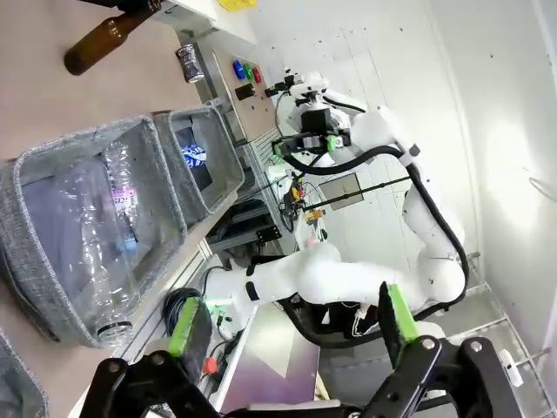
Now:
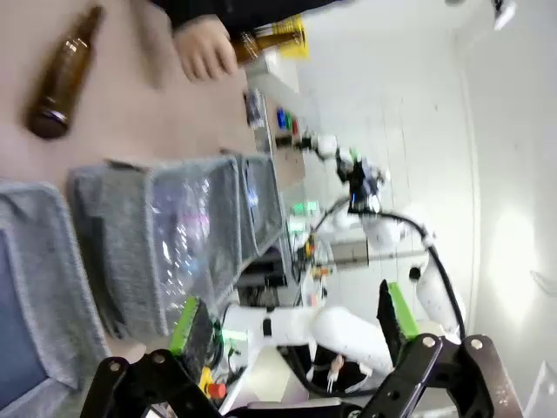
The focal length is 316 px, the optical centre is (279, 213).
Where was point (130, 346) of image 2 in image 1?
[72, 347]
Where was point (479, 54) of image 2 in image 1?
out of view
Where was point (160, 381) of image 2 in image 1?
on the gripper
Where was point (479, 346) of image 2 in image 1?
on the gripper
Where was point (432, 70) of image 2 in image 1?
out of view
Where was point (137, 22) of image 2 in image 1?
out of view
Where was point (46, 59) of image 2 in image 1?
out of view
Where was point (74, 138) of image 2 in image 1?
out of view
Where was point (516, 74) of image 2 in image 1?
out of view
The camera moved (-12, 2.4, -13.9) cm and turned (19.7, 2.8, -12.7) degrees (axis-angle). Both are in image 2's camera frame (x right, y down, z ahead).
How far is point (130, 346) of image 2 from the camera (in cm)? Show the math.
Same point in image 1: (72, 347)
Lens distortion: too large to triangulate
Depth by eye ≈ 38.0 cm
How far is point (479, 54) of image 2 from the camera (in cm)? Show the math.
Same point in image 1: out of view, so can't triangulate
Depth by eye ≈ 231.4 cm
